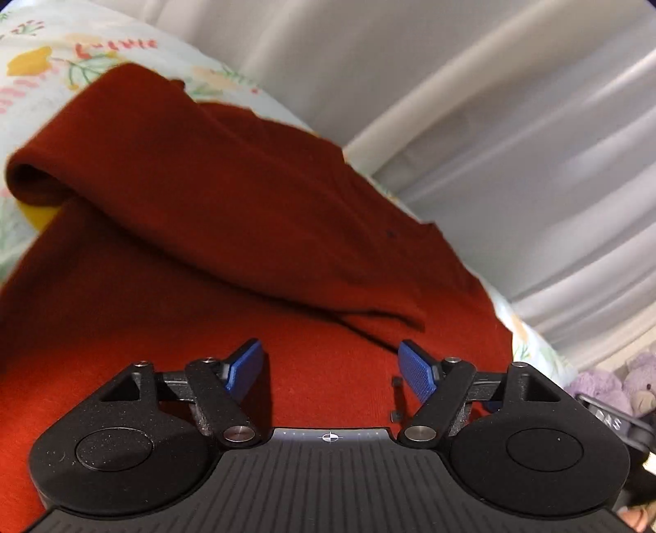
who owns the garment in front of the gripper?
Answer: can't tell from a photo
Tell me the distance between the camera and the small red knit sweater at (x=171, y=253). Measure in inches.
Answer: 5.7 inches.
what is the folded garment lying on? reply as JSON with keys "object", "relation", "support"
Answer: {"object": "folded garment", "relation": "on", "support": "white fabric with a floral print"}
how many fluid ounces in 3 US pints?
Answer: 3 US pints is 48 US fluid ounces.
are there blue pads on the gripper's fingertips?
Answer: Yes, both fingertips have blue pads.
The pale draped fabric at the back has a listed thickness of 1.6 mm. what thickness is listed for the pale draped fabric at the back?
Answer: It's listed as 1.6 mm.
